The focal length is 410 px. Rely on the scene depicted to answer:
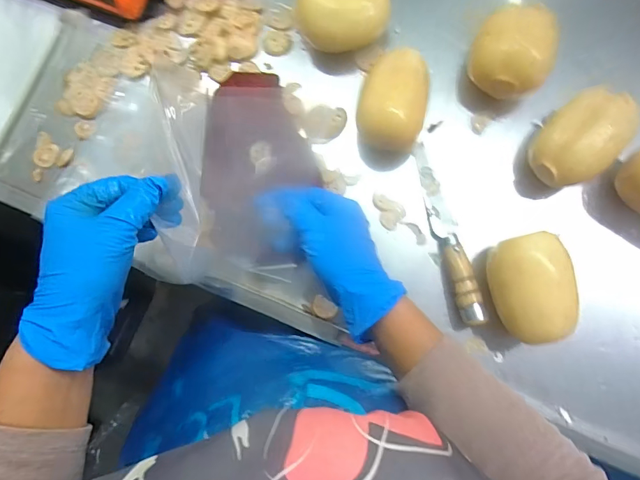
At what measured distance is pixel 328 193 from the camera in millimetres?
378

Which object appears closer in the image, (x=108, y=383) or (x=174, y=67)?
(x=174, y=67)

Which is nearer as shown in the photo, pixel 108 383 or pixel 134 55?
pixel 134 55

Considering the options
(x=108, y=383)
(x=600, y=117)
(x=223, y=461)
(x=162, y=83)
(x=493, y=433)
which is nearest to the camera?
(x=223, y=461)

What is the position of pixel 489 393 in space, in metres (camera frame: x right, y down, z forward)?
(0.126, 0.114, 0.299)

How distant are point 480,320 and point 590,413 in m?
0.16

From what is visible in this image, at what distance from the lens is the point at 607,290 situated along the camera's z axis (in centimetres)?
43.6

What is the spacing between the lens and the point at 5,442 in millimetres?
261

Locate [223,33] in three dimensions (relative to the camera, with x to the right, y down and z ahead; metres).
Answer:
(-0.115, -0.245, 0.496)

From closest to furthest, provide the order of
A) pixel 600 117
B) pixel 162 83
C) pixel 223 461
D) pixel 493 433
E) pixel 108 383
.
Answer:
pixel 223 461 → pixel 493 433 → pixel 600 117 → pixel 162 83 → pixel 108 383

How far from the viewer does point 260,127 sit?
426 mm

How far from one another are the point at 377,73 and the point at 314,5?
0.10m

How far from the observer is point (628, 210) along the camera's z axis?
420mm

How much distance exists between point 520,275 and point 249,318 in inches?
11.07

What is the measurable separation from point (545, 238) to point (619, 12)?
12.34 inches

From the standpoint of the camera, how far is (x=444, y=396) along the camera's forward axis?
0.982 feet

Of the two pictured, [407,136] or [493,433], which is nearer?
[493,433]

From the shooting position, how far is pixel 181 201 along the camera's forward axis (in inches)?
13.95

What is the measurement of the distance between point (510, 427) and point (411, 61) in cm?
33.8

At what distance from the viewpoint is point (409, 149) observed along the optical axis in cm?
43.8

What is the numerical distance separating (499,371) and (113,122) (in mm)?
518

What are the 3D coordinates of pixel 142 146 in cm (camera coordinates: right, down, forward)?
(-20.7, -10.9, 49.0)

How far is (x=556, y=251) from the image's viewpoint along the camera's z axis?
0.37 m
